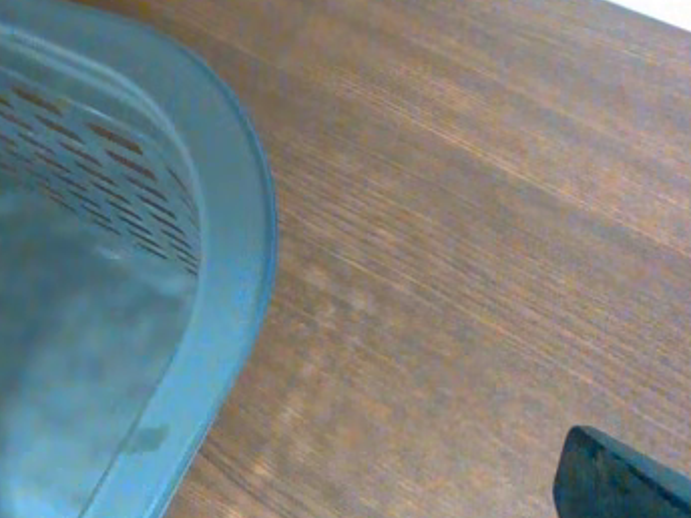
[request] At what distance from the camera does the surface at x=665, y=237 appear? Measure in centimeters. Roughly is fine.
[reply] Roughly 45 cm
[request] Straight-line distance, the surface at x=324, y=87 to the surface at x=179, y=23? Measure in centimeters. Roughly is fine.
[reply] Roughly 13 cm
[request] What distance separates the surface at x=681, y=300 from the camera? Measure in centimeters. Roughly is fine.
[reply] Roughly 44 cm
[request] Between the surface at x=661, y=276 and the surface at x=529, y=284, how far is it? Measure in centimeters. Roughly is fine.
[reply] Roughly 8 cm
